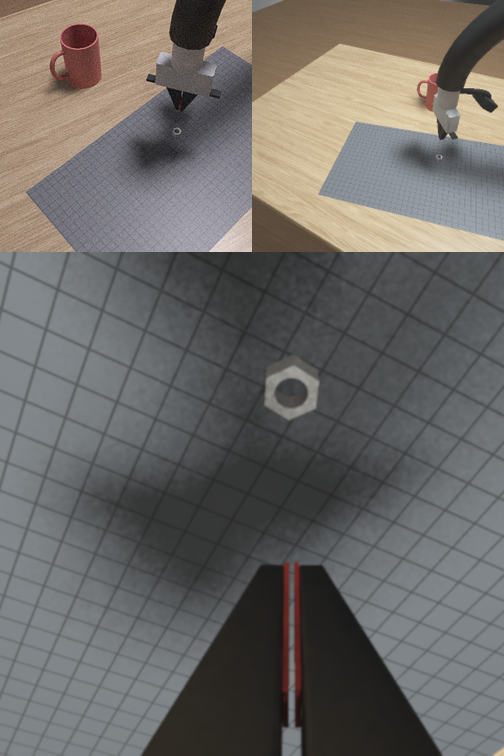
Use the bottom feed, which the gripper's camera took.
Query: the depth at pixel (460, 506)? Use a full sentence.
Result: From the viewpoint of this photo, pixel (460, 506) is 8.6 in away.
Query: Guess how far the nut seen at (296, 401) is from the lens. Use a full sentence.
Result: The depth of the nut seen at (296, 401) is 7.6 in.
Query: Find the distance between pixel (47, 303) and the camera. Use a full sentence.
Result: In camera coordinates, pixel (47, 303) has a depth of 7.1 in.
